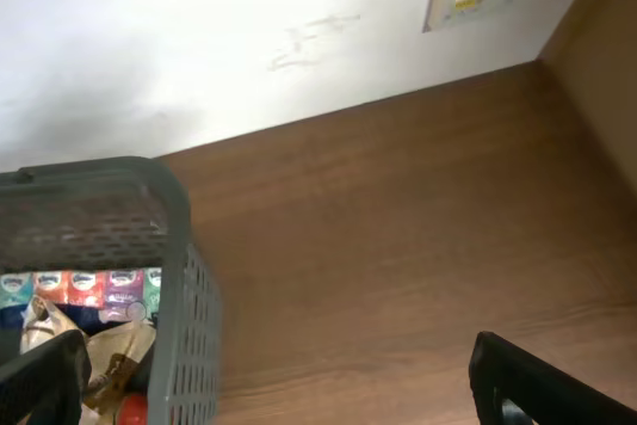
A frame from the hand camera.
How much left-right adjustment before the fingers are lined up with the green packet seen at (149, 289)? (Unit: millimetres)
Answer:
171 mm left.
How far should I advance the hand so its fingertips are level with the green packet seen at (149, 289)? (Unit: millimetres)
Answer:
About 337 mm.
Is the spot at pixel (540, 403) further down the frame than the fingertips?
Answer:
Yes.
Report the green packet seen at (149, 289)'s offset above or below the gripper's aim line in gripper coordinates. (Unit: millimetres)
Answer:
229 mm down.
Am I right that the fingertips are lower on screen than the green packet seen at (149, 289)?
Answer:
Yes.
